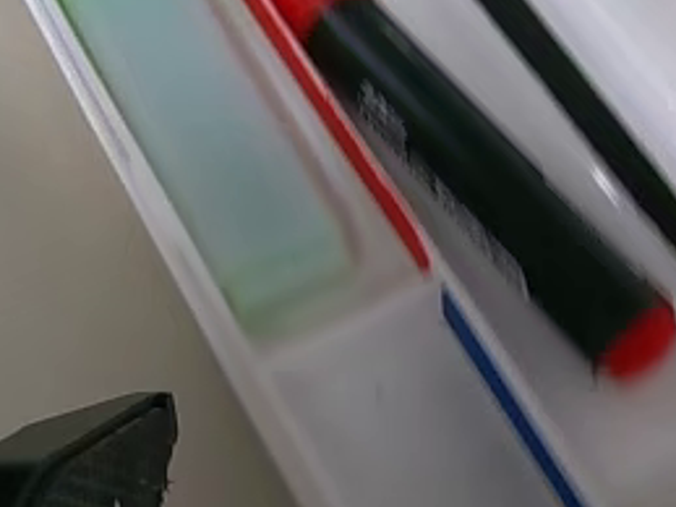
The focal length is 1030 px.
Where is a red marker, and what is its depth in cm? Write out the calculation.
Location: (392, 87)
Edges: (416, 174), (481, 113)
Apparent size = sqrt((481 - 416)^2 + (174 - 113)^2) = 89 px
Physical size ≈ 1.7 cm
Depth = focal length * physical size / apparent size = 1030 * 1.7 / 89 = 19.7 cm
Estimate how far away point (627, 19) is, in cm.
20.4
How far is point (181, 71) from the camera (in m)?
0.20
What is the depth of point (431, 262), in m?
0.19
